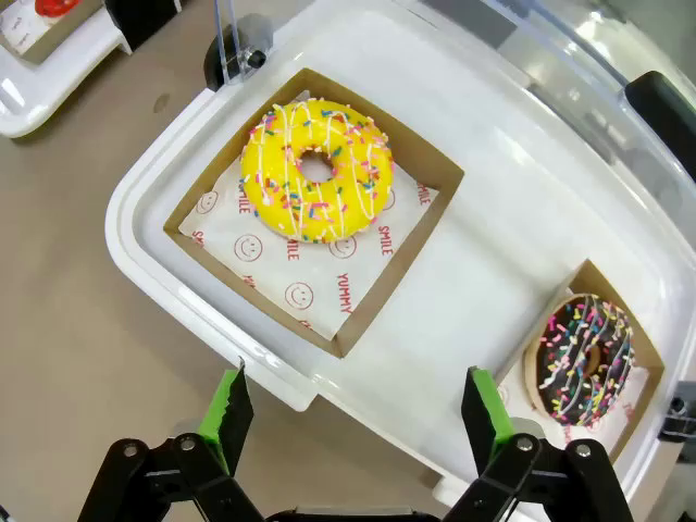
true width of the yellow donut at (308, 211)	9.0 cm
